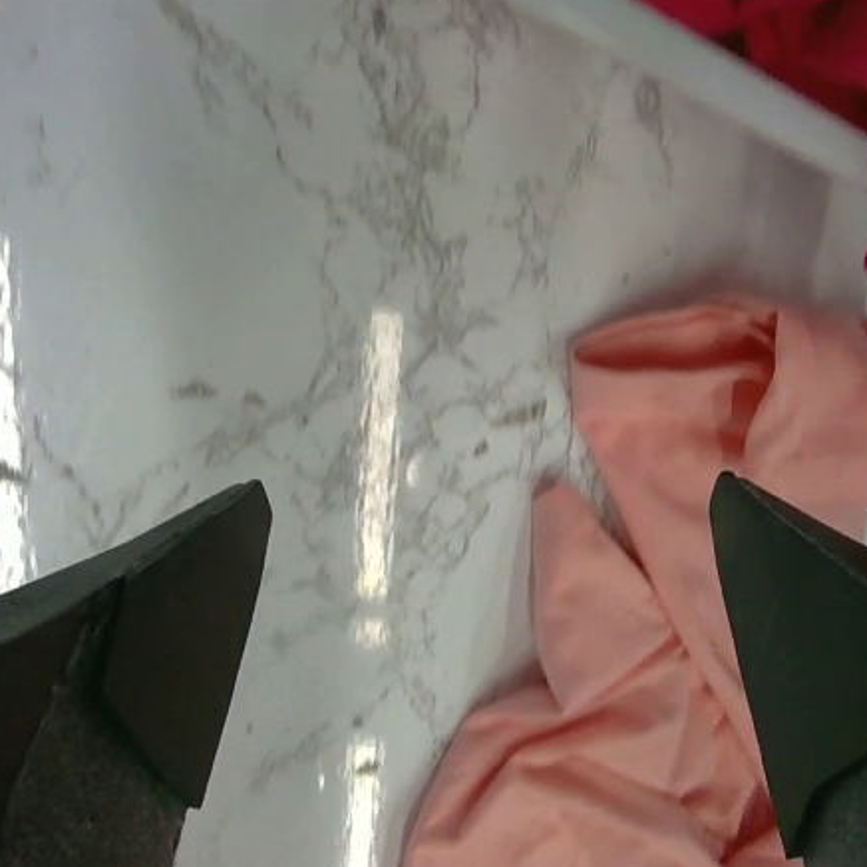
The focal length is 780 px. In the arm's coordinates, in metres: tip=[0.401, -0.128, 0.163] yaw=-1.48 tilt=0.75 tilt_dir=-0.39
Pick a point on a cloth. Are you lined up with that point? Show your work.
Cloth: at (617, 768)
Going straight down, the gripper lands at: (326, 370)
Error right in the picture ~ 0.124 m
Error up in the picture ~ -0.198 m
Picture right, in the arm's axes = (cos(yaw), sin(yaw)) = (cos(-1.48), sin(-1.48)) = (0.091, -0.996)
Picture up, in the arm's axes = (-sin(yaw), cos(yaw)) = (0.996, 0.091)
Move = error right * picture right + error up * picture up = 0.124 * (0.091, -0.996) + (-0.198) * (0.996, 0.091) = (-0.186, -0.142) m
Target = tip + move = (0.401, -0.128) + (-0.186, -0.142) = (0.215, -0.270) m
Length of the move = sqrt((-0.186)**2 + (-0.142)**2) = 0.234 m
Lined up (within 0.02 m)? 0.234 >= 0.02, so no
